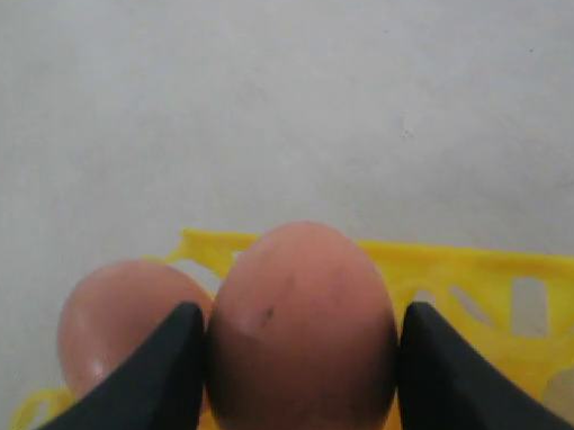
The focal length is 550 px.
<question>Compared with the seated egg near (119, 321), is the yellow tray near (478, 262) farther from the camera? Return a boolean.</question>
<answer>True</answer>
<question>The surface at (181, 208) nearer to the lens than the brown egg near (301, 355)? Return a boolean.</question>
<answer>False</answer>
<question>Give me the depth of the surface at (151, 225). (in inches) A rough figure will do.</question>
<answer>11 in</answer>
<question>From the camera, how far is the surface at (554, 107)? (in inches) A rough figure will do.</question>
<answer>9 in</answer>
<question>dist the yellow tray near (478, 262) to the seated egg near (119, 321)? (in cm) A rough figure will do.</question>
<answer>11 cm</answer>
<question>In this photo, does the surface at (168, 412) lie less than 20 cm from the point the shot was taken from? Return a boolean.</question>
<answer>True</answer>
